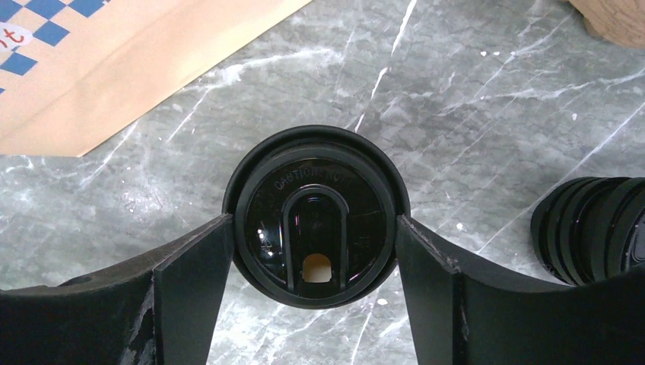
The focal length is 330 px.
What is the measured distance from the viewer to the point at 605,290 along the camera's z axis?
40mm

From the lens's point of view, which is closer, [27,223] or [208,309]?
[208,309]

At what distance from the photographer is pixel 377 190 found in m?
0.15

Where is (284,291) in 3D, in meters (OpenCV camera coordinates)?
(-0.021, 0.052, 0.155)

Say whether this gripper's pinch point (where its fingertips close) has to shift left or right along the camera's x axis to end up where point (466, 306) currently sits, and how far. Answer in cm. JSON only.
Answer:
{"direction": "right", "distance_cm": 3.7}

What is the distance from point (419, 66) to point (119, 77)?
0.22 meters

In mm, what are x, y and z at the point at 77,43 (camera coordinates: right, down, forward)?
(-137, -75, 178)

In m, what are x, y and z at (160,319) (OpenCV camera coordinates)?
(-0.042, 0.035, 0.083)

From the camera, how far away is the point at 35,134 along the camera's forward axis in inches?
8.58

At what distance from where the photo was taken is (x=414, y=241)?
4.52 inches

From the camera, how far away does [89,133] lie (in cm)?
25.5

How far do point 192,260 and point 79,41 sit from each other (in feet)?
0.51

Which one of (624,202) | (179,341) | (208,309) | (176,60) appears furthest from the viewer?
(176,60)

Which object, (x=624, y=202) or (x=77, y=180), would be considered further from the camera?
(x=77, y=180)

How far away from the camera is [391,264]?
0.517ft

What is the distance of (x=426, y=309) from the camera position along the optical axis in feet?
0.33

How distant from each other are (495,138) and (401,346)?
0.658 ft

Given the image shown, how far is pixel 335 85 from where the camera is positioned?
273mm

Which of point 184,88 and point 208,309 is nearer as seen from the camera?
point 208,309

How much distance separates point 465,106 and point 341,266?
0.19m

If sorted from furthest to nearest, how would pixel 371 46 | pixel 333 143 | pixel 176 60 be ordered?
1. pixel 371 46
2. pixel 176 60
3. pixel 333 143

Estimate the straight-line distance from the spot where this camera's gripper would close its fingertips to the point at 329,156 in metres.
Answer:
0.03

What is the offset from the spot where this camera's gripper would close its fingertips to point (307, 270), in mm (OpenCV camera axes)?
(-4, 23, 4)

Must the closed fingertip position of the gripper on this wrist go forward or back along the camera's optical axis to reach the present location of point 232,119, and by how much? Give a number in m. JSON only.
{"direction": "forward", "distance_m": 0.128}

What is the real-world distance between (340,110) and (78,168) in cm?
23.1

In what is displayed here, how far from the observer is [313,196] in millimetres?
149

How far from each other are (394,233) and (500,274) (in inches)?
2.85
